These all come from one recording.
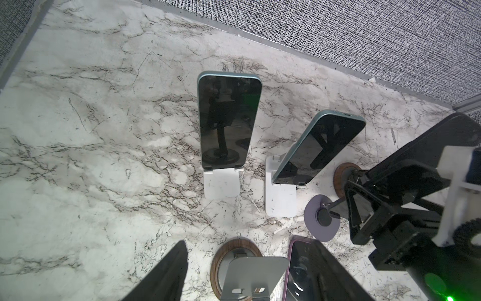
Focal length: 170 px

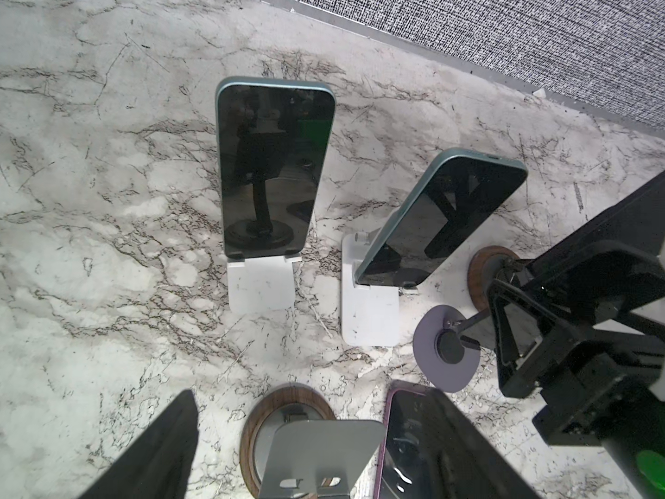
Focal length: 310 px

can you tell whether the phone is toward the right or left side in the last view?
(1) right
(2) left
1
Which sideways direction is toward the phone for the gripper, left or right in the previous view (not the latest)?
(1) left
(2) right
2
